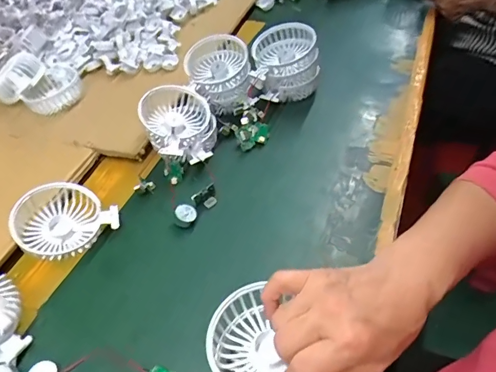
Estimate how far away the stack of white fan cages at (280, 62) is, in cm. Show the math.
Opposite edges: (285, 22), (285, 102)
True size ≈ 11.3 cm
Size in the image = 102 − 22 = 80 px
Focal length ≈ 390 px
Distance = focal length × true size ÷ size in the image = 390 × 11.3 ÷ 80 = 55.1 cm
